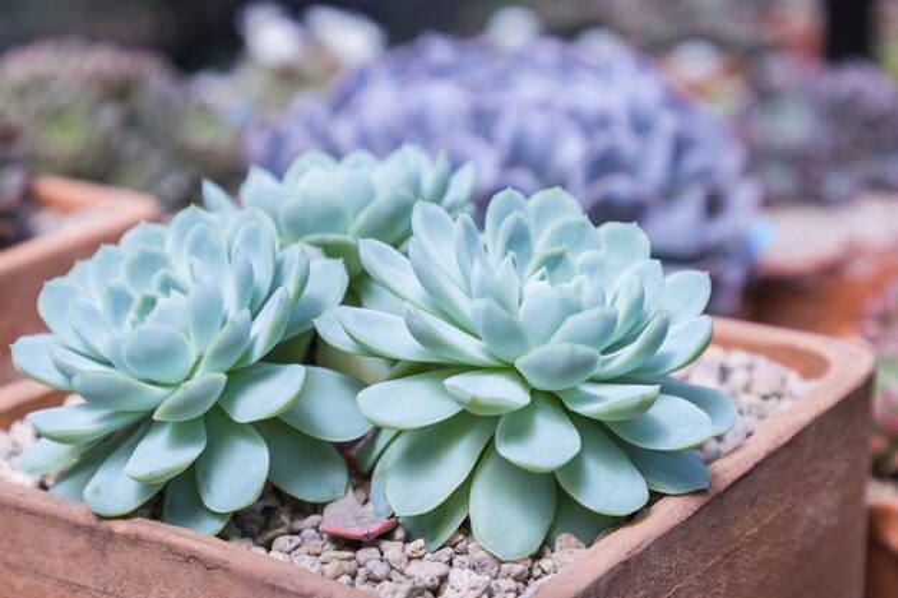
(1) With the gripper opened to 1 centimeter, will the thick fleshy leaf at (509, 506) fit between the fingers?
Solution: no
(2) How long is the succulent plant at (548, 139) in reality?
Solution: 22.6 centimeters
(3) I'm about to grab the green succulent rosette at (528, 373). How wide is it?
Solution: 11.3 centimeters
